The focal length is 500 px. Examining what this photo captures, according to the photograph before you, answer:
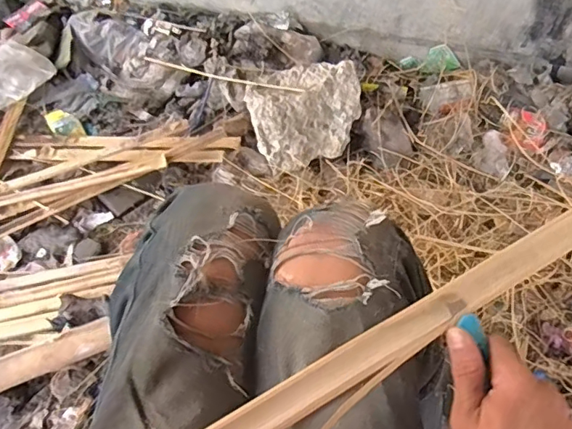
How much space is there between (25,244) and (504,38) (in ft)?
3.219

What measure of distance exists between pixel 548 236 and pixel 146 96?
0.907 meters

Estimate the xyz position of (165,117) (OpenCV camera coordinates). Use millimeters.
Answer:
(-239, -196, 1059)

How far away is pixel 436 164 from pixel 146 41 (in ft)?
2.216

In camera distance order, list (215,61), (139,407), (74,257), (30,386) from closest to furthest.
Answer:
1. (139,407)
2. (30,386)
3. (74,257)
4. (215,61)

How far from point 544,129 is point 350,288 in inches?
32.17

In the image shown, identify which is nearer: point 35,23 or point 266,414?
point 266,414

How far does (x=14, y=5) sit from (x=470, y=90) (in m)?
1.014

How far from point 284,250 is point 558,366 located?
1.941 ft

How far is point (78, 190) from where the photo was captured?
0.951 metres

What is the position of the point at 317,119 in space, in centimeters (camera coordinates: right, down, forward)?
(6.4, -18.2, 95.8)

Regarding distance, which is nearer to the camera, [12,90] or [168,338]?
[168,338]

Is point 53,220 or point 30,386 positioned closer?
point 30,386

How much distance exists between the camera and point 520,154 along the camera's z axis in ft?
3.163

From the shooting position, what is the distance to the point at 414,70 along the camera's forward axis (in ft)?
3.538

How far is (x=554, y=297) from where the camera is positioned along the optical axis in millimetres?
815

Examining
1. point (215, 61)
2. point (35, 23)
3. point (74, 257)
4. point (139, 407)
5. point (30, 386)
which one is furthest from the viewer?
point (35, 23)

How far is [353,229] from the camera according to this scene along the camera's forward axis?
398 mm

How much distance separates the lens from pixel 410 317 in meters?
0.377

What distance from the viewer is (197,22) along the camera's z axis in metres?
1.103

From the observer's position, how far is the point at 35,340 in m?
0.848

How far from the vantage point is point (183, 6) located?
3.676 feet

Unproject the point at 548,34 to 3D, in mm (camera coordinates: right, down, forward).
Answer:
(527, -362, 946)
